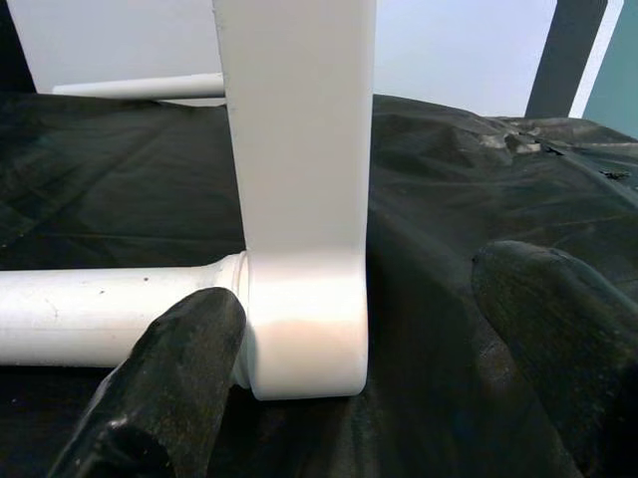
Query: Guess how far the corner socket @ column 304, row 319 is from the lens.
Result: about 11.2 cm
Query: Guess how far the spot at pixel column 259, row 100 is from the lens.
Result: about 9.3 cm
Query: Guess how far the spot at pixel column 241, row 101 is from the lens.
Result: about 9.3 cm
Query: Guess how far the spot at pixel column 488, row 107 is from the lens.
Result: about 55.8 cm
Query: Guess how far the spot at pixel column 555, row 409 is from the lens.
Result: about 7.0 cm
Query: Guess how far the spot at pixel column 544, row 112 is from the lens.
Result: about 56.6 cm
